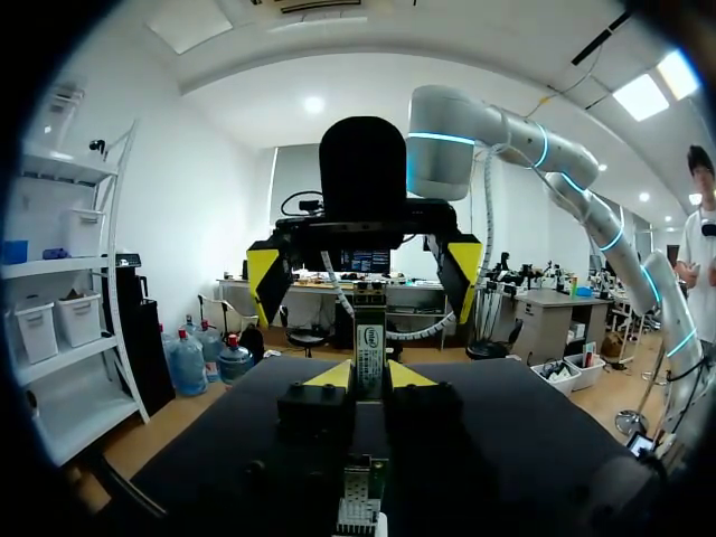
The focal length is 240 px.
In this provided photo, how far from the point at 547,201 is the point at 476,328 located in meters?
2.126

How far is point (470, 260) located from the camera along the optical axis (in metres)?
0.109

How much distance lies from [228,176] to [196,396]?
2388mm

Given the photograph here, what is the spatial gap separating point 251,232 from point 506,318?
3277 mm

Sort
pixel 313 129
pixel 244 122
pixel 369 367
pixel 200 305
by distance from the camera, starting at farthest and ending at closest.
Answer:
pixel 313 129
pixel 244 122
pixel 200 305
pixel 369 367

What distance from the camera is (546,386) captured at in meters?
0.369

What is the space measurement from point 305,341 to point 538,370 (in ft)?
6.088

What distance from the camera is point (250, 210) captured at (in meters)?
2.880

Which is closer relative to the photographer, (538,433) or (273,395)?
(538,433)

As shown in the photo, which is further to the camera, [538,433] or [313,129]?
[313,129]

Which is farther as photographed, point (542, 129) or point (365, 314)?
point (542, 129)

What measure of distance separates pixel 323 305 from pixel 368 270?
0.740 metres

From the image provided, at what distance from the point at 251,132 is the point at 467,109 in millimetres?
3027

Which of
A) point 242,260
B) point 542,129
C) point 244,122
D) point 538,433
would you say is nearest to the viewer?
point 538,433

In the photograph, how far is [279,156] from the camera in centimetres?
290.4

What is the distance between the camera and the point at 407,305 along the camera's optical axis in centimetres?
278.8

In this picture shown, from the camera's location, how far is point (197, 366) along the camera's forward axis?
1241 millimetres

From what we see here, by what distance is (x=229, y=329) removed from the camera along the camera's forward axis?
1.700 meters

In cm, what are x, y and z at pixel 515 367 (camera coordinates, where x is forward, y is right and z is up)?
(49.0, 37.8, -24.3)

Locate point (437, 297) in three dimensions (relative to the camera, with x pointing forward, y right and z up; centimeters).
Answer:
(275.6, 83.2, -28.3)

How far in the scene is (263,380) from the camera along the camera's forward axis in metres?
0.430

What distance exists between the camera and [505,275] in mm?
1863

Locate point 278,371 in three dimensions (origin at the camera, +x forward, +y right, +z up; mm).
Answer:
(482, -211, -228)
